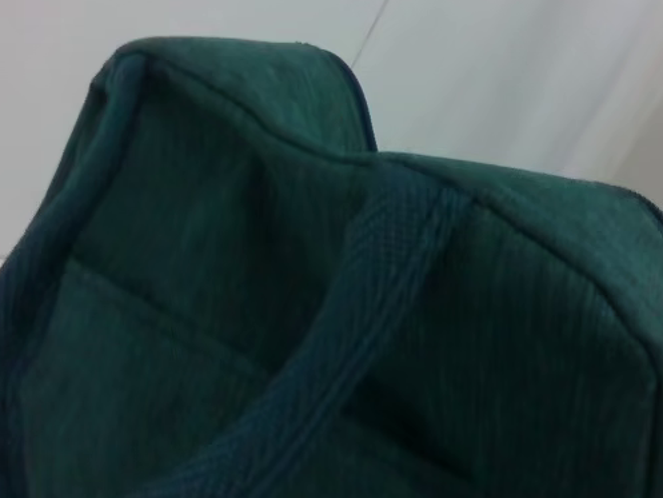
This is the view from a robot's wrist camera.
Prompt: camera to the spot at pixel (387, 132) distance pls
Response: The scene depth at the spot at pixel (387, 132) is 76.1 centimetres.

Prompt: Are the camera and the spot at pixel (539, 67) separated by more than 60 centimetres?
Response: Yes

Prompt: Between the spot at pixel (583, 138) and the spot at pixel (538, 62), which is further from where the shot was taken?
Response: Ranking the spot at pixel (538, 62) and the spot at pixel (583, 138) by depth, the farther comes out as the spot at pixel (583, 138).

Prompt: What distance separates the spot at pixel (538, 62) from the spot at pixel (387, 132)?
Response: The Euclidean distance from the spot at pixel (538, 62) to the spot at pixel (387, 132) measures 29.8 centimetres.

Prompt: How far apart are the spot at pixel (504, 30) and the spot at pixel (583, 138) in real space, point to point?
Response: The direct distance between the spot at pixel (504, 30) and the spot at pixel (583, 138) works out to 50.8 centimetres.

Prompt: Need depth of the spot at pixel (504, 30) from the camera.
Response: The photo places the spot at pixel (504, 30) at a depth of 84.3 centimetres.

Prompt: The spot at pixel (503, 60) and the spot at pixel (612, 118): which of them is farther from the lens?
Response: In this photo, of the spot at pixel (503, 60) and the spot at pixel (612, 118), the more distant one is the spot at pixel (612, 118).

